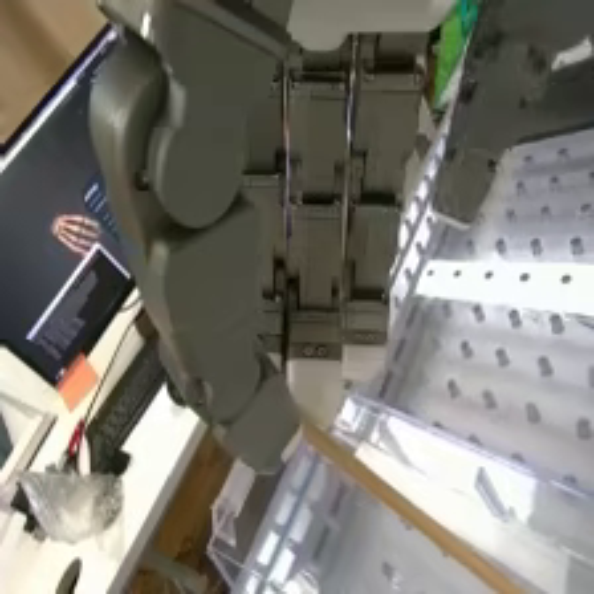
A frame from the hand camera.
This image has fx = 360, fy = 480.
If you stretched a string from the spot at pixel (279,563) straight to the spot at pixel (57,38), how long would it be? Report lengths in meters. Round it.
Around 2.41 m
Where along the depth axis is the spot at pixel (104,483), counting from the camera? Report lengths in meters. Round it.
Around 0.58 m
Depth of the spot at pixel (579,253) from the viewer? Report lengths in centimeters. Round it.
Around 23 cm
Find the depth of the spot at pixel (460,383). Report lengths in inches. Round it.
Around 10 in
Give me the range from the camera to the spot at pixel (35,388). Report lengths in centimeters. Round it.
Around 116 cm
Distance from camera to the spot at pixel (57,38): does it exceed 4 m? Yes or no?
No
